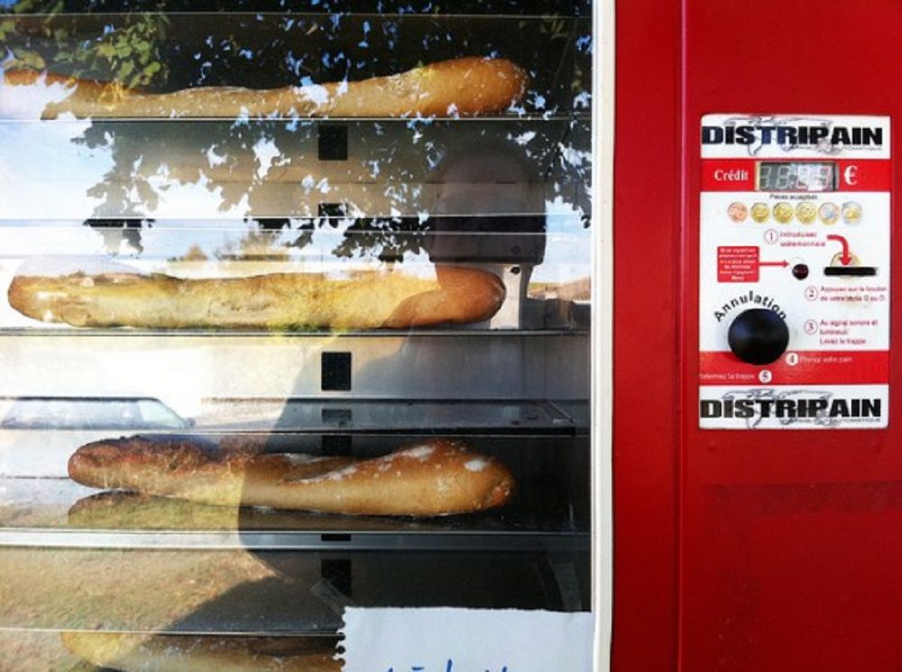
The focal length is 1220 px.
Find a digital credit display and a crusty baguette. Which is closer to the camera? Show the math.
Digital credit display: at (797, 176), depth ≈ 113.1 cm
Crusty baguette: at (261, 299), depth ≈ 149.6 cm
Comparison: 113.1 < 149.6
Closer to the camera: digital credit display
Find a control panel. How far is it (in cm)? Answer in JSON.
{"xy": [796, 271], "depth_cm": 112.7}
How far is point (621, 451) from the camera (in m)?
1.129
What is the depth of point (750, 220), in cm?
112.8
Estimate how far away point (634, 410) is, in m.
1.129
